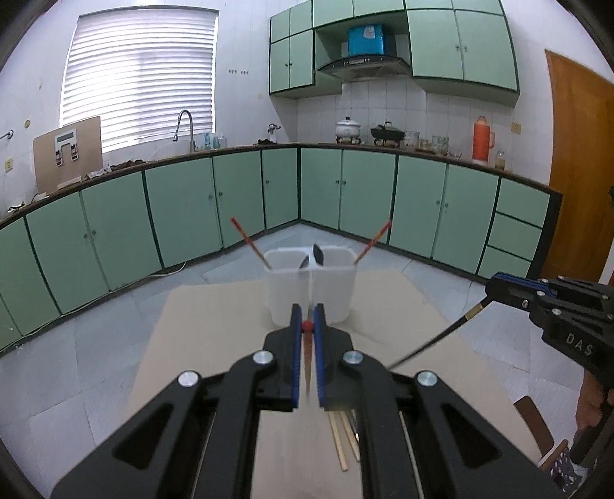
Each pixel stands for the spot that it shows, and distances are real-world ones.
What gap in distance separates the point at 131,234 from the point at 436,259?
6.824 feet

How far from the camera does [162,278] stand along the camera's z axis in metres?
1.453

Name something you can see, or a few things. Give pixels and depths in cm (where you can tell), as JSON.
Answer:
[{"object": "black chopstick", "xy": [441, 335]}, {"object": "beige table", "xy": [212, 321], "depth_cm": 41.8}]

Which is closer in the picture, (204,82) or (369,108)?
(204,82)

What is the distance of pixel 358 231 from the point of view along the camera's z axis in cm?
196.9

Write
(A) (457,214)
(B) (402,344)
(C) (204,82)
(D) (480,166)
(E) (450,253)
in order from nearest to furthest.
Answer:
1. (B) (402,344)
2. (D) (480,166)
3. (A) (457,214)
4. (E) (450,253)
5. (C) (204,82)

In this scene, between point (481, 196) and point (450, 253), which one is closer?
point (481, 196)

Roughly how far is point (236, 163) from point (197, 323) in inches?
58.77

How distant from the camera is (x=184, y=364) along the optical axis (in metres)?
0.318

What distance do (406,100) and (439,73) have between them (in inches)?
25.21

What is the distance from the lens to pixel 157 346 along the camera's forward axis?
13.59 inches

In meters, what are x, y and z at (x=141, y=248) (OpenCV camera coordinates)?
(-1.076, -0.009, 1.293)

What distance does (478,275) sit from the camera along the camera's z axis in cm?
136.3

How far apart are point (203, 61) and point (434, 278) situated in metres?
2.679

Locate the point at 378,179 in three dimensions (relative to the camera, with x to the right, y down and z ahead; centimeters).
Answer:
(53.3, -52.4, 168.2)

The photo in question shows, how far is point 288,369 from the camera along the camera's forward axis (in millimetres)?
76

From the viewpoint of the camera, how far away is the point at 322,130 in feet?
8.146

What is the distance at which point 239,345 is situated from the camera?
0.369 m
